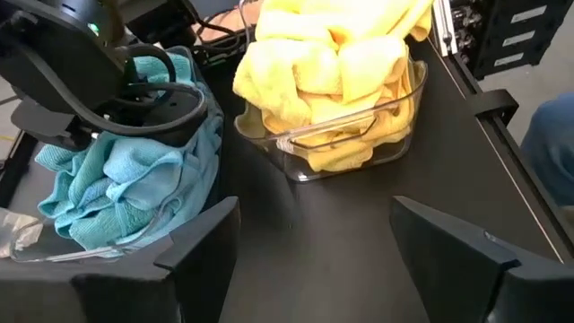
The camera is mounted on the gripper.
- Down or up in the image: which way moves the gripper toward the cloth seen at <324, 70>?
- Up.
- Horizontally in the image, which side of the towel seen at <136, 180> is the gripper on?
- Right.
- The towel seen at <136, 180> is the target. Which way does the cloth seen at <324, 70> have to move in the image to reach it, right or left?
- Left.
